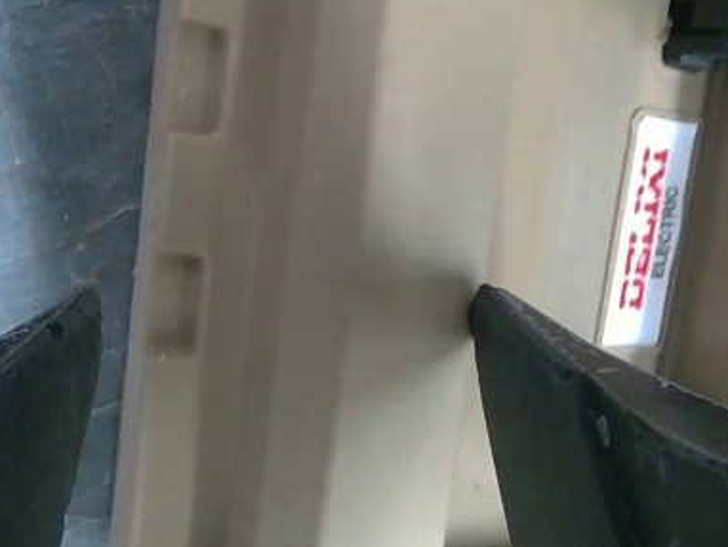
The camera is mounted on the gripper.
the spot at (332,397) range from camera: 0.14 m.
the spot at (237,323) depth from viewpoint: 0.15 m.
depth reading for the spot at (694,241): 0.21 m.
